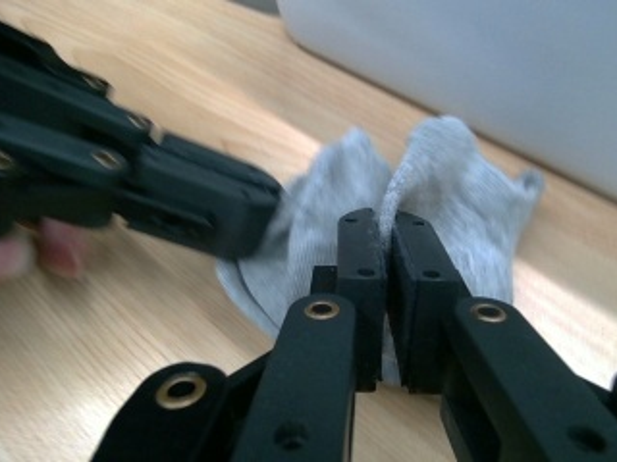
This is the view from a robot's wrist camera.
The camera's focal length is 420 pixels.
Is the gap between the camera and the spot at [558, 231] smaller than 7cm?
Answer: no
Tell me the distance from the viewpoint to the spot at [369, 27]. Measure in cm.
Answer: It's roughly 17.7cm from the lens.
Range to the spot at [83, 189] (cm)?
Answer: 10.9cm or so.
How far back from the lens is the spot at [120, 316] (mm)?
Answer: The depth is 153mm.
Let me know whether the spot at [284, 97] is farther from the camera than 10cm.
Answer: yes
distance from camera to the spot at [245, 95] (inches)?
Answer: Estimated at 8.3in.
